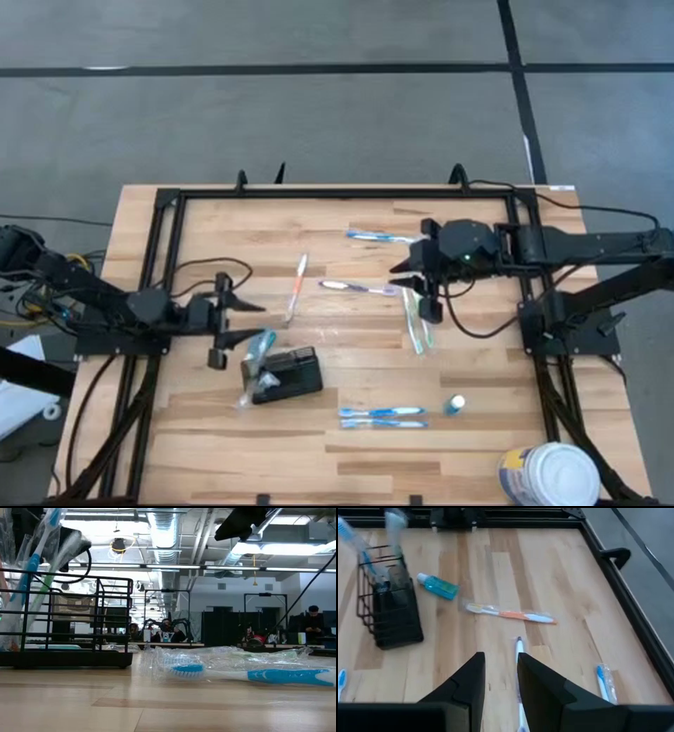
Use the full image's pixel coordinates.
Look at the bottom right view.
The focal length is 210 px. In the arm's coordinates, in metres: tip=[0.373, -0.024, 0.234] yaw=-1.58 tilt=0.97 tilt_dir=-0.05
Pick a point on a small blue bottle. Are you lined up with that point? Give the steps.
Small blue bottle: pixel (437, 585)
Going straight down, the gripper lands at: (479, 731)
Offset right in the image ≈ -0.089 m
Offset up in the image ≈ 0.269 m
Image right, in the arm's axes = (cos(yaw), sin(yaw)) = (cos(-1.58), sin(-1.58)) = (-0.009, -1.000)
Image up, in the arm's axes = (-sin(yaw), cos(yaw)) = (1.000, -0.009)
Move = offset right × image right + offset up × image up = -0.089 × (-0.009, -1.000) + 0.269 × (1.000, -0.009) = (0.270, 0.087) m
Goal = tip + move = (0.373, -0.024) + (0.270, 0.087) = (0.643, 0.063) m
Length of the move = √(0.270² + 0.087²) = 0.284 m
Lined up (within 0.02 m)? 0.284 ≥ 0.02, so no
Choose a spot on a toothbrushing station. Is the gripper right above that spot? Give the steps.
Toothbrushing station: pixel (389, 605)
Going straight down, the gripper lands at: (479, 731)
Offset right in the image ≈ -0.178 m
Offset up in the image ≈ 0.218 m
Image right, in the arm's axes = (cos(yaw), sin(yaw)) = (cos(-1.58), sin(-1.58)) = (-0.009, -1.000)
Image up, in the arm's axes = (-sin(yaw), cos(yaw)) = (1.000, -0.009)
Move = offset right × image right + offset up × image up = -0.178 × (-0.009, -1.000) + 0.218 × (1.000, -0.009) = (0.220, 0.176) m
Goal = tip + move = (0.373, -0.024) + (0.220, 0.176) = (0.593, 0.152) m
Length of the move = √(0.220² + 0.176²) = 0.282 m
Lined up (within 0.02 m)? 0.282 ≥ 0.02, so no
